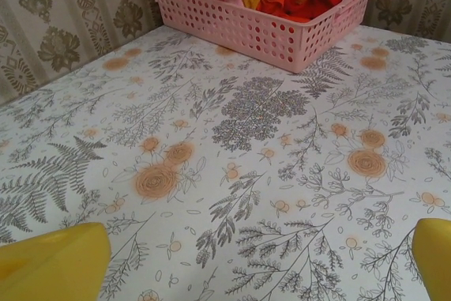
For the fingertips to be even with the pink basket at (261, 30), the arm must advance 16 in.
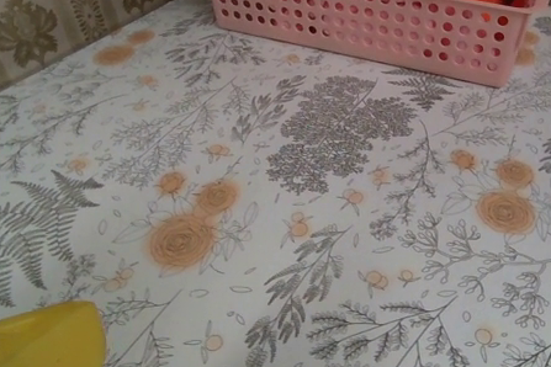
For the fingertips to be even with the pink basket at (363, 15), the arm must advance 15 in.
